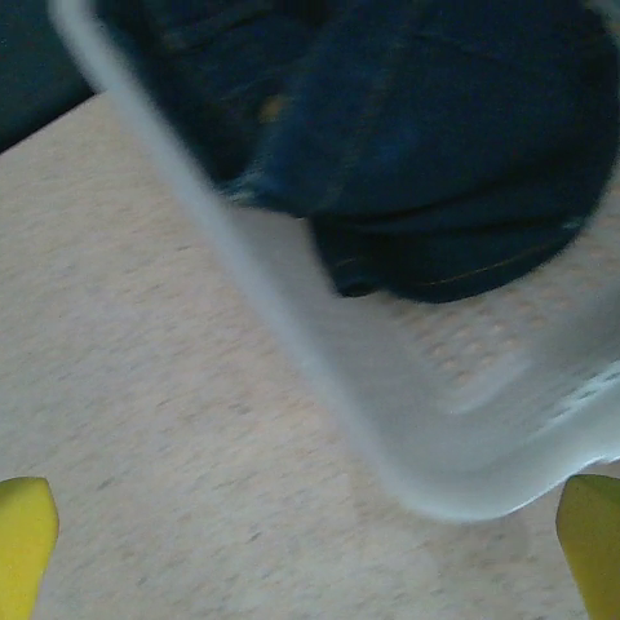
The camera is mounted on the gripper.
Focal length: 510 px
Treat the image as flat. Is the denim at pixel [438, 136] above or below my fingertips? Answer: In the image, the denim at pixel [438, 136] is above the fingertips.
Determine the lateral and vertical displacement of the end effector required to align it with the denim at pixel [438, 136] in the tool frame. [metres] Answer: The gripper should go 0.058 m to the right and 0.046 m up.
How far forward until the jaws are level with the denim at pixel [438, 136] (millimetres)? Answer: The denim at pixel [438, 136] is 157 mm ahead.
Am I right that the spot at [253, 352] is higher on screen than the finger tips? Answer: Yes.
